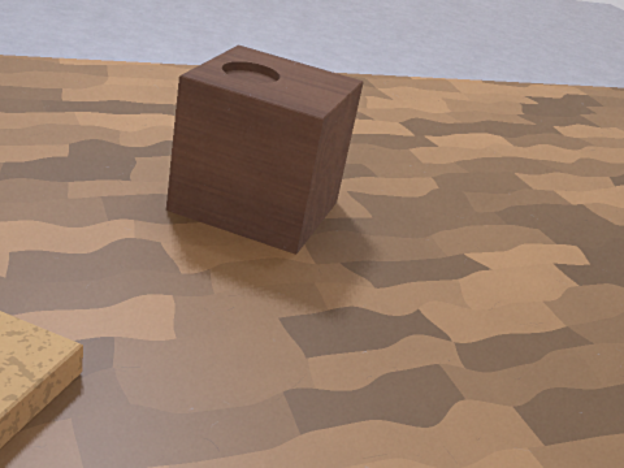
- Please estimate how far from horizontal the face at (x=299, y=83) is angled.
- About 0°
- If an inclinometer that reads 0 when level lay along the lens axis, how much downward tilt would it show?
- About 29°
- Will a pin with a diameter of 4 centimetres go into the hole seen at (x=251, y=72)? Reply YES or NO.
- NO
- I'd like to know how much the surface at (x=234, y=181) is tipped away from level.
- About 90°
